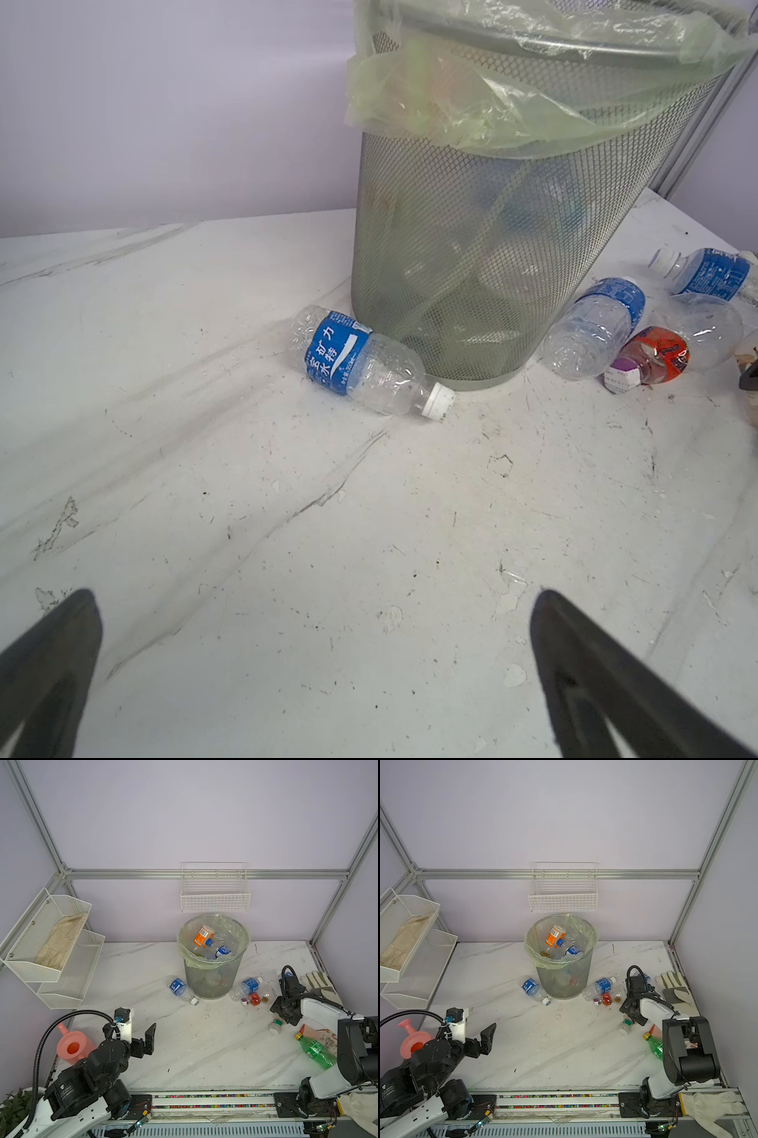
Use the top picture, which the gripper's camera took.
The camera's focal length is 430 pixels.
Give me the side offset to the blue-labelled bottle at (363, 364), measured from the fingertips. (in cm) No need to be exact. Right by 4 cm
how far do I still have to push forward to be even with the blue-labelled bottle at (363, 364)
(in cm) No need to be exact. Around 29 cm
